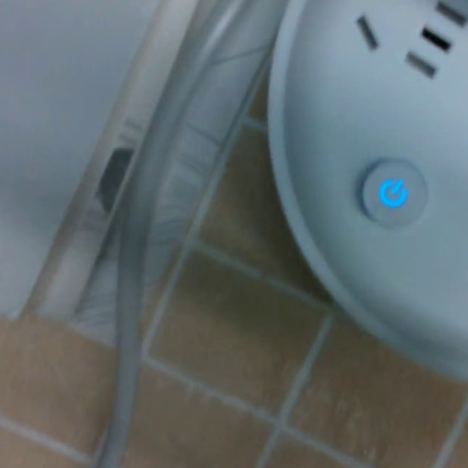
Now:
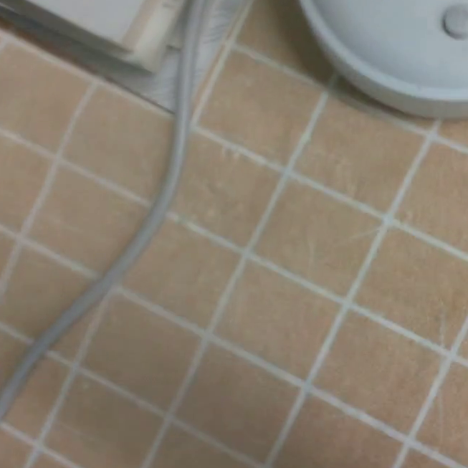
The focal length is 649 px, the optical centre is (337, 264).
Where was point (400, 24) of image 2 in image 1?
[450, 282]
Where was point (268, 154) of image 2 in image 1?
[252, 399]
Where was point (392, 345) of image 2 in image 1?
out of view
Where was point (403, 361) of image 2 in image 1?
out of view
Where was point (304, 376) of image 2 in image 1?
out of view
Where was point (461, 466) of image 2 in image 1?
out of view
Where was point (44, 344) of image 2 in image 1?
out of view
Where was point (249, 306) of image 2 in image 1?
out of view
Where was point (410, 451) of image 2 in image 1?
out of view
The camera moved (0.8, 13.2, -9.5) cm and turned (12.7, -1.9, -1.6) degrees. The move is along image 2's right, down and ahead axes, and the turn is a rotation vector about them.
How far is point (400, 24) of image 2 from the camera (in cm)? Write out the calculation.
Match in image 1: (450, 282)
Lens distortion: small
With the camera's turn undone = (450, 282) rotated by (-12.7, 1.9, 1.6) degrees = (474, 434)
Parallax in y = 434 - 24 = 410 px
Pixels from centre = 434 - 264 = 170 px
Depth = (focal length * move down - pixels from centre * move ahead) / parallax = (649 * 13.2 - 170 * (-9.5)) / 410 = (8566.8 - (-1615)) / 410 = 10181.8 / 410 = 24.8 cm
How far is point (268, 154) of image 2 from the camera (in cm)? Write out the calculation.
Match in image 1: (252, 399)
Lens distortion: small
With the camera's turn undone = (252, 399) rotated by (-12.7, 1.9, 1.6) degrees = (262, 556)
Parallax in y = 556 - 154 = 402 px
Pixels from centre = 556 - 264 = 292 px
Depth = (focal length * move down - pixels from centre * move ahead) / parallax = (649 * 13.2 - 292 * (-9.5)) / 402 = (8566.8 - (-2774)) / 402 = 11340.8 / 402 = 28.2 cm
